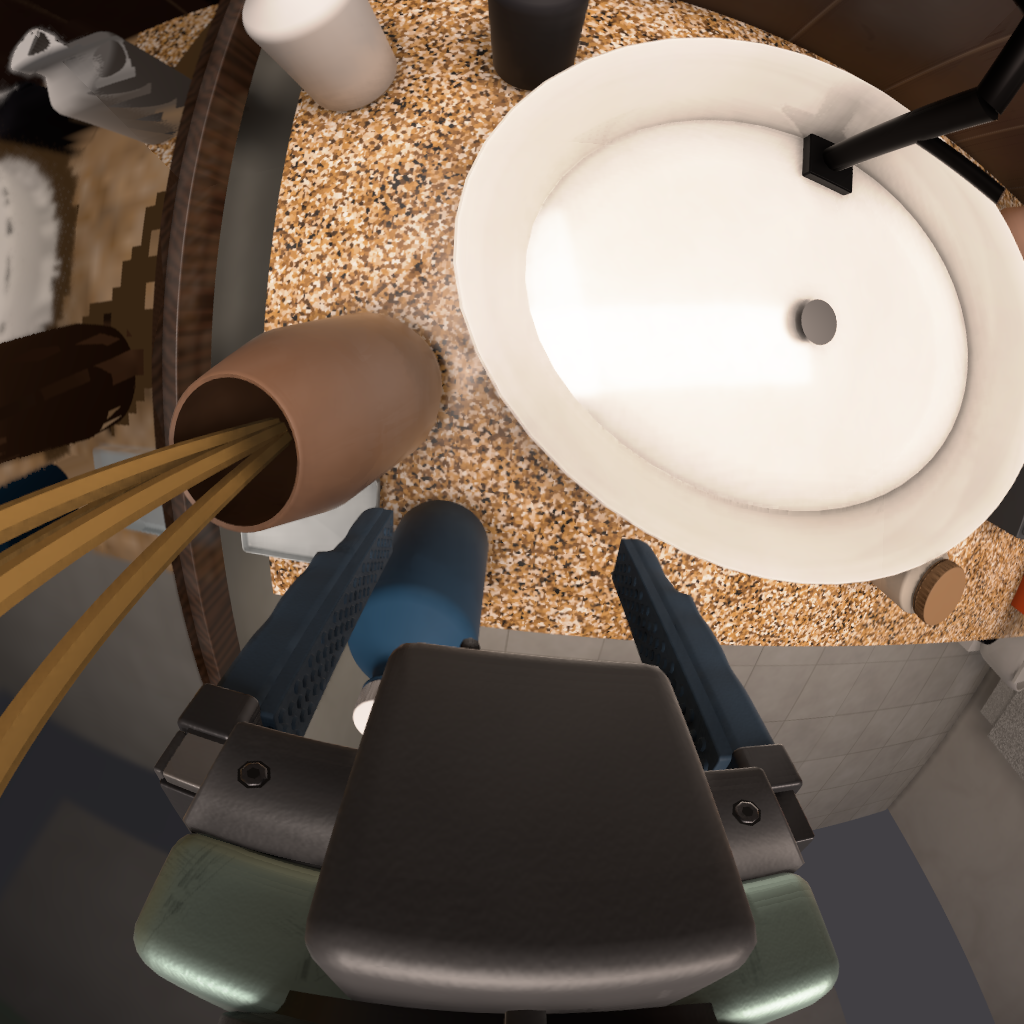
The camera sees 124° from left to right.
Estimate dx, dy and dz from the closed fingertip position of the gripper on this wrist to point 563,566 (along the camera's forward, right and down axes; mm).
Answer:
(261, 49, 38)

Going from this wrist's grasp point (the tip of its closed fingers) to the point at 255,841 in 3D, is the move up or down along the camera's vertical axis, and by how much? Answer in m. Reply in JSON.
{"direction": "down", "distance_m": 0.026}

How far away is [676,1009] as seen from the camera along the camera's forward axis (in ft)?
0.078

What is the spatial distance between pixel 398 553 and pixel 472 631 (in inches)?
2.98

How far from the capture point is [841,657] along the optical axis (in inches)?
62.40

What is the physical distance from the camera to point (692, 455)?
1.259ft

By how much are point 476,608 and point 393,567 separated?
59 mm

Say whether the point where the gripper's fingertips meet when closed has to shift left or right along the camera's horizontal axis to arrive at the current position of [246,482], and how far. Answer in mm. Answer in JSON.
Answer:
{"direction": "left", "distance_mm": 97}

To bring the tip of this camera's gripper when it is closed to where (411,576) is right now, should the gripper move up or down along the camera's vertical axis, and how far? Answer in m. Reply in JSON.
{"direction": "down", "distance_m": 0.027}

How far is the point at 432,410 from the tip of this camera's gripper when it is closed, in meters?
0.178

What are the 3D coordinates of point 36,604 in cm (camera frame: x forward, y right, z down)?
(17.8, -28.7, 5.6)

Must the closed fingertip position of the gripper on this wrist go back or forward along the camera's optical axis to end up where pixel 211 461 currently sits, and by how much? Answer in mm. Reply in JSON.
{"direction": "back", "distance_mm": 32}

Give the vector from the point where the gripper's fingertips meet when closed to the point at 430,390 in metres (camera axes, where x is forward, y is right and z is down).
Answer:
(0.136, -0.052, -0.093)

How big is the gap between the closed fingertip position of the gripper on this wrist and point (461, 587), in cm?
13.3

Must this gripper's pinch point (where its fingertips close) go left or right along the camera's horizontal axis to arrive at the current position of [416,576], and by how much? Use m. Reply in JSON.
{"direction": "left", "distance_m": 0.055}

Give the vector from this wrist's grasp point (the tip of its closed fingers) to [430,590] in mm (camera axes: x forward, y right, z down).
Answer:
(100, -45, 34)

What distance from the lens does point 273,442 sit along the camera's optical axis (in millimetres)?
186

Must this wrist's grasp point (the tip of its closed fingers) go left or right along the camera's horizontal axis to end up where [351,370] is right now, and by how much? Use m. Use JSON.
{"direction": "left", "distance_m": 0.071}

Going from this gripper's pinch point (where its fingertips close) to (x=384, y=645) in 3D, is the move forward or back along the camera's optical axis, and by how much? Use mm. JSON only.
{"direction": "forward", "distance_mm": 81}

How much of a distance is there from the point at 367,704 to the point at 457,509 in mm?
205
